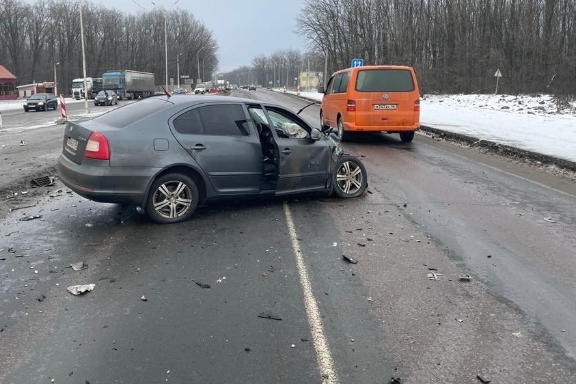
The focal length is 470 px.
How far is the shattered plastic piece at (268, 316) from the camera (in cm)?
358.8
